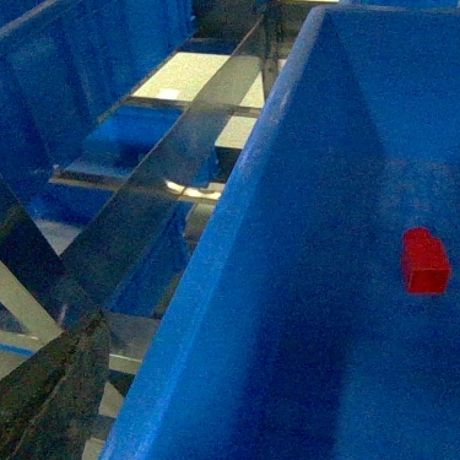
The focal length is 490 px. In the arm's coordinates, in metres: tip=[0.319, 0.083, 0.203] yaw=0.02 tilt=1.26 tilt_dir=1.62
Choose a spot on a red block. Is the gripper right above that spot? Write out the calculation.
Red block: pixel (425, 261)
Spot straight below the gripper: below the picture
Gap right in the picture ≈ 0.098 m
Gap up in the picture ≈ 0.201 m
Picture right, in the arm's axes = (cos(yaw), sin(yaw)) = (cos(0.02), sin(0.02)) = (1.000, 0.020)
Picture up, in the arm's axes = (-sin(yaw), cos(yaw)) = (-0.020, 1.000)
Move = gap right × picture right + gap up × picture up = 0.098 × (1.000, 0.020) + 0.201 × (-0.020, 1.000) = (0.094, 0.203) m
New position = tip + move = (0.319, 0.083) + (0.094, 0.203) = (0.413, 0.286) m
Length of the move = √(0.094² + 0.203²) = 0.224 m
Lined up (within 0.02 m)? 0.224 ≥ 0.02, so no
